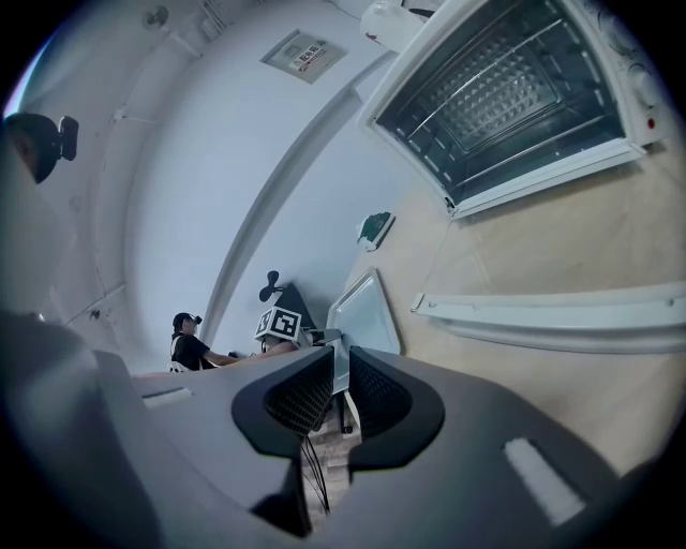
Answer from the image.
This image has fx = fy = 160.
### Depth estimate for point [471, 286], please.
It's 19.2 centimetres away.

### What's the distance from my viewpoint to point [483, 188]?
Close to 21.6 centimetres.

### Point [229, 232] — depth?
Maybe 111.2 centimetres.

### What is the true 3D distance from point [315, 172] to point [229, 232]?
Estimated: 81.5 centimetres.

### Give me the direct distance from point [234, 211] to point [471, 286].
They're about 140.9 centimetres apart.

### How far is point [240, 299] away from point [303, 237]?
Around 95.2 centimetres.

